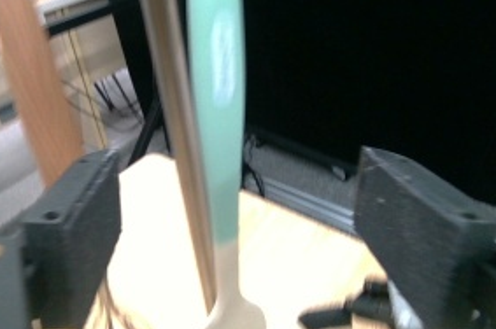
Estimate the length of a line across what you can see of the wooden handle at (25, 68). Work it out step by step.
Physical span ≈ 1.6 cm
Edge pixels: (7, 75), (53, 58)
Apparent span = √((53 − 7)² + (75 − 58)²) = 49 px
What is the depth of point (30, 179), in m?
1.663
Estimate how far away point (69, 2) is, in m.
1.415
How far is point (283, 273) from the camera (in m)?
0.469
